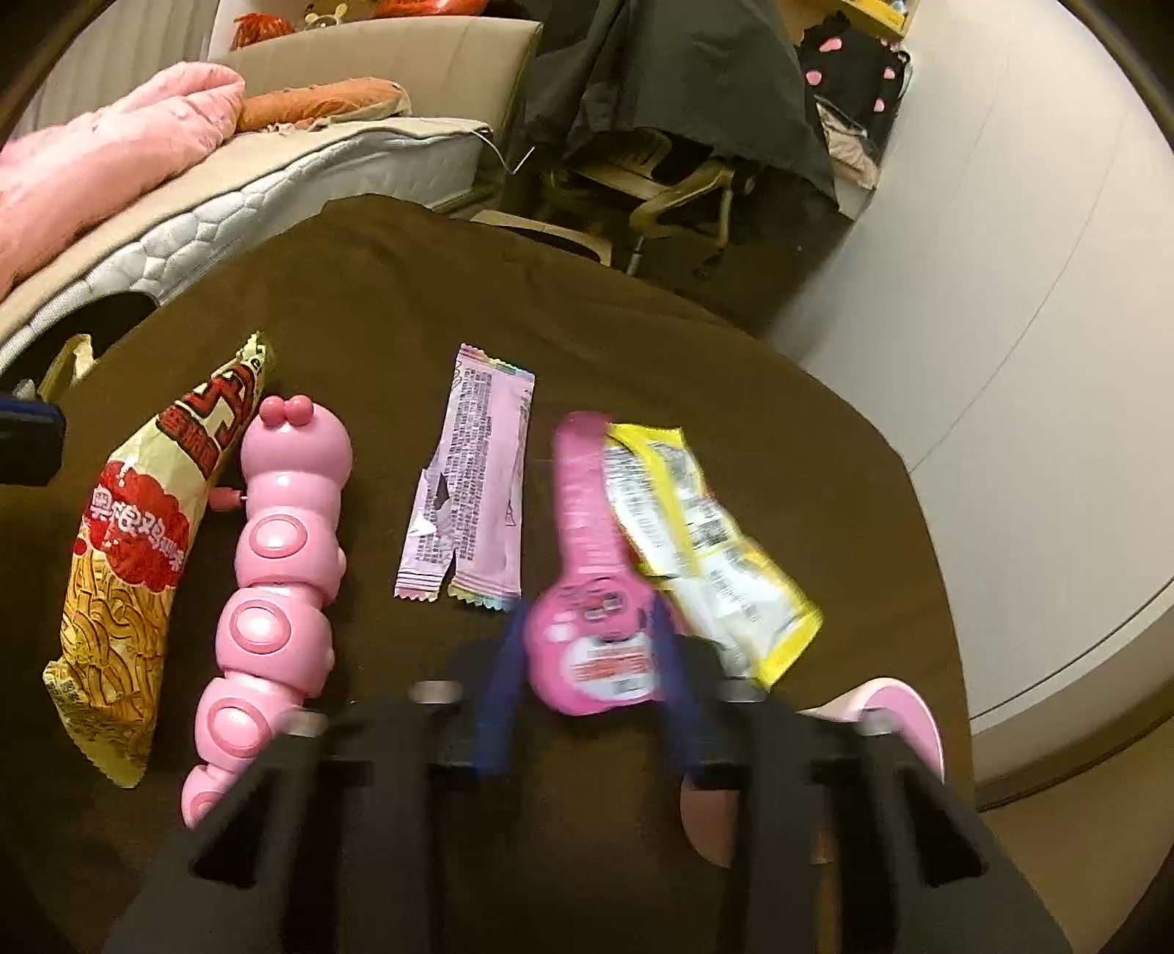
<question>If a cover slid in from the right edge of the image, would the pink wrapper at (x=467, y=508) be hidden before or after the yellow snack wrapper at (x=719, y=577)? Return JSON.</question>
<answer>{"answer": "after"}</answer>
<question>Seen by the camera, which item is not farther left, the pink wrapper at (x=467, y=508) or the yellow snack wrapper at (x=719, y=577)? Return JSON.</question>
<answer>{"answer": "the yellow snack wrapper"}</answer>
